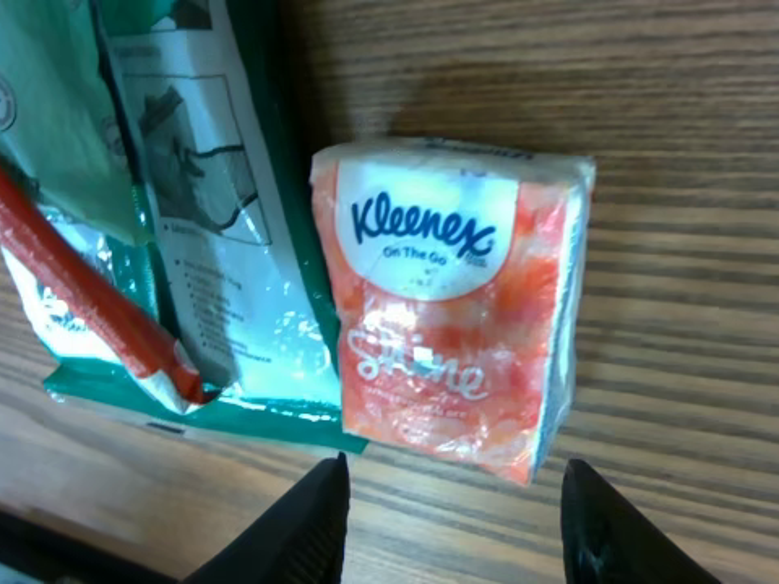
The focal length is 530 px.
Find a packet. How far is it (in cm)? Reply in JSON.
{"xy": [450, 218], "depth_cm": 9.6}
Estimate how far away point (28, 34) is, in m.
0.107
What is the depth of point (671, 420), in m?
0.130
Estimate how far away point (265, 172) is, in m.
0.119
